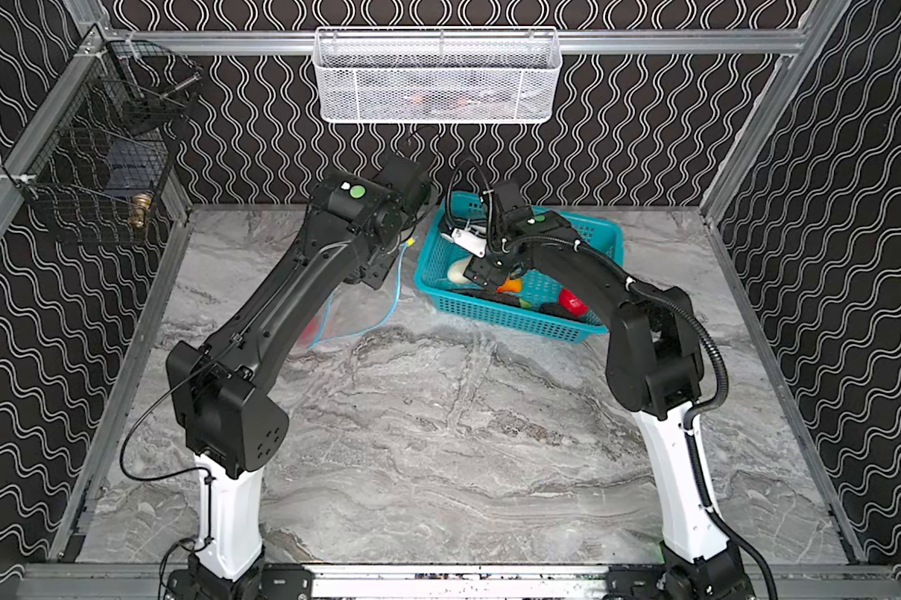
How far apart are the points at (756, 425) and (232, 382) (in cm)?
86.0
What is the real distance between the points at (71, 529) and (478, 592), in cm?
62.4
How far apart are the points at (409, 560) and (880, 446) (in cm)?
69.5
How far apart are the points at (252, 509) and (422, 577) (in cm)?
30.4
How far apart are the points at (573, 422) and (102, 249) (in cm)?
85.9
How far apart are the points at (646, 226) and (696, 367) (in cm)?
62.7
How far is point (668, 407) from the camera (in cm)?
62.7
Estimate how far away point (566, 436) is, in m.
0.910
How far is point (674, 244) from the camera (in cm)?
117.6
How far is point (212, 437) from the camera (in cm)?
52.1
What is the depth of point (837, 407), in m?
0.883
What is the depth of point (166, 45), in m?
0.941
